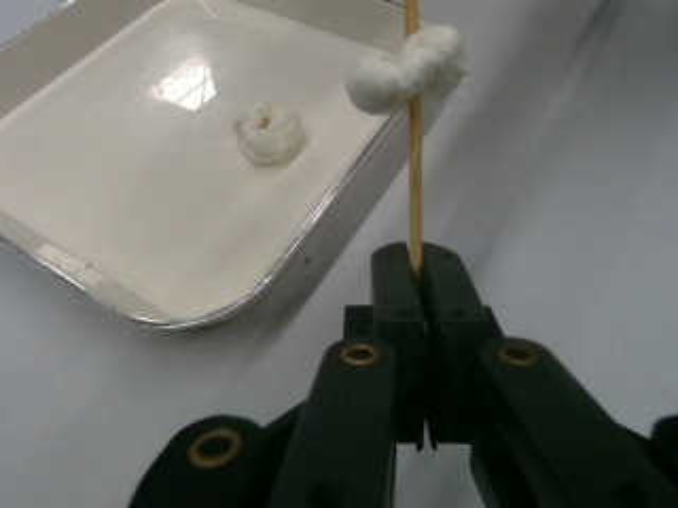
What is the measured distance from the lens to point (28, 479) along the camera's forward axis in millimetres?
119

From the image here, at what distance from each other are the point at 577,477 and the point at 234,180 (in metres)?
0.14

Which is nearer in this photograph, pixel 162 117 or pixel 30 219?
pixel 30 219

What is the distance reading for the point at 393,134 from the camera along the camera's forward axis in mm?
150

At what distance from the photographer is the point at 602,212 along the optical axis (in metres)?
0.14

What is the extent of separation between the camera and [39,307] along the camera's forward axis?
5.69 inches

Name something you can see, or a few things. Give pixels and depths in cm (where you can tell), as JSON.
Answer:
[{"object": "shallow white tray", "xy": [45, 259], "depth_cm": 13.5}, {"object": "thin wooden skewer", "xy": [414, 178]}]

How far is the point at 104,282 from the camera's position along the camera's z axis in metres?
0.14

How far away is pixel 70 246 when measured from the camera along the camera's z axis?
0.15 m

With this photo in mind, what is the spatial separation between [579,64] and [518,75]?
0.086 ft

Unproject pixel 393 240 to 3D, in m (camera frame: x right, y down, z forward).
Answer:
(0.017, -0.004, 0.146)

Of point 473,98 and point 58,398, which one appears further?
point 473,98

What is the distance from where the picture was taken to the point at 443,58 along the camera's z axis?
0.08 meters

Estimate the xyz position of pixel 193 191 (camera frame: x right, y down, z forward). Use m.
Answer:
(-0.049, -0.021, 0.161)

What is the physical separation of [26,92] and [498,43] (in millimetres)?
194

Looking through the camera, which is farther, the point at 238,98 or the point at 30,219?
the point at 238,98

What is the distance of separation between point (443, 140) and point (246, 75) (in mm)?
85

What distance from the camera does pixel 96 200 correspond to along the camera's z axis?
0.16 m
